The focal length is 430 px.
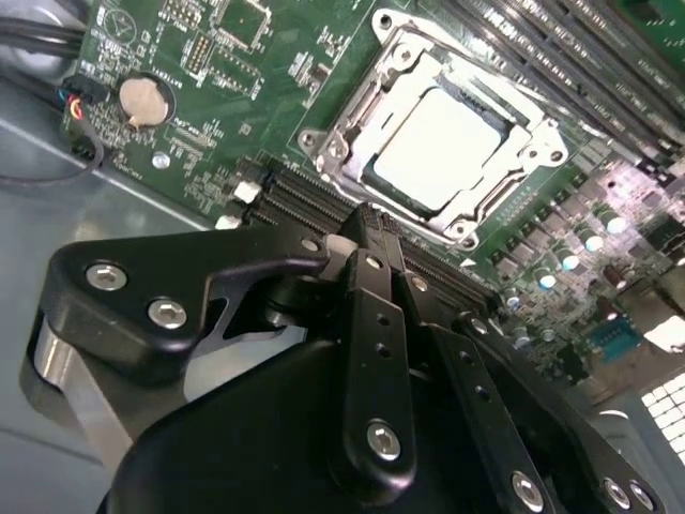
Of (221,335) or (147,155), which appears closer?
(221,335)

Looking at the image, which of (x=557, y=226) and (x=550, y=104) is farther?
(x=557, y=226)

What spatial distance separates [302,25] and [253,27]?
0.019 meters

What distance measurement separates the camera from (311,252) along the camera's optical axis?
10.8 cm

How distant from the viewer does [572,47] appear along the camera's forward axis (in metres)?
0.159

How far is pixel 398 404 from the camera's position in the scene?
0.070m

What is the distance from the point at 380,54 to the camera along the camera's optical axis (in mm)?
162

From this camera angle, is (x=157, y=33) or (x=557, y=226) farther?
(x=557, y=226)

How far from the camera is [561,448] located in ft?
0.283

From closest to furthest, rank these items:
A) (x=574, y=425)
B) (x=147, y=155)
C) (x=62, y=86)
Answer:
(x=574, y=425) → (x=62, y=86) → (x=147, y=155)

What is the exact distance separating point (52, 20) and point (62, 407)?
17.5 cm

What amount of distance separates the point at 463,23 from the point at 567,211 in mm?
95

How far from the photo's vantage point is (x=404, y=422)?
0.068 metres

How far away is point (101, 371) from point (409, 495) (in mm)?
52

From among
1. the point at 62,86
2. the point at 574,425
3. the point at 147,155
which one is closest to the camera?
the point at 574,425

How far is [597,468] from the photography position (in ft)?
0.262

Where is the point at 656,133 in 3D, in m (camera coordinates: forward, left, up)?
(0.174, -0.131, 0.050)

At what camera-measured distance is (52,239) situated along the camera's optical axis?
156mm

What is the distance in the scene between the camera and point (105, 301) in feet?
0.218

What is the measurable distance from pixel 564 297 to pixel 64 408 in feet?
0.760

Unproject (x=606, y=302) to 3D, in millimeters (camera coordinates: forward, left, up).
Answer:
(226, -143, -25)

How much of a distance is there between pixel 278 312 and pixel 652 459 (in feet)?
0.672

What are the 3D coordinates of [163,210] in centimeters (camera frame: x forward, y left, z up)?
(20.2, 8.4, 2.1)
